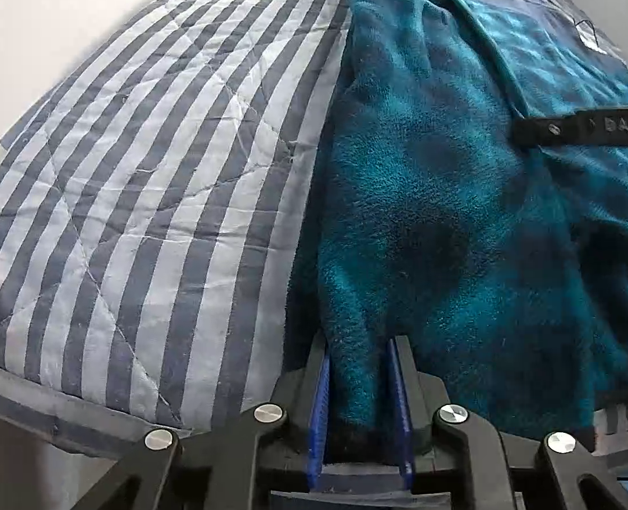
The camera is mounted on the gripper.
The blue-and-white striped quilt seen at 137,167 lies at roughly 146 mm from the camera.
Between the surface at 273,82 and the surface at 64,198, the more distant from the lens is the surface at 273,82.
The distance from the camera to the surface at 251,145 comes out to 163 mm.
